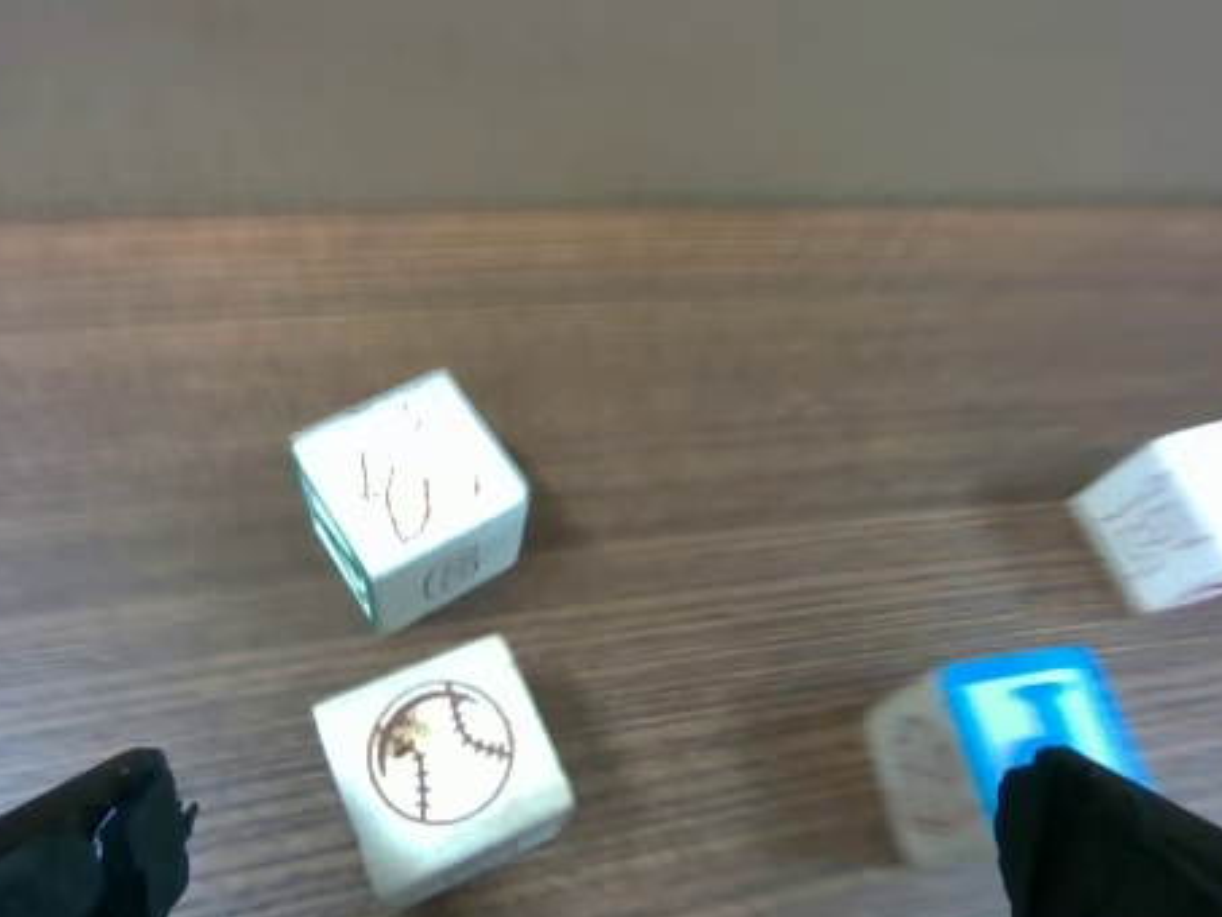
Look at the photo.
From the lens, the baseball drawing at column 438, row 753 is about 13.0cm away.
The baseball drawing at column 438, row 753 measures 2.1cm across.
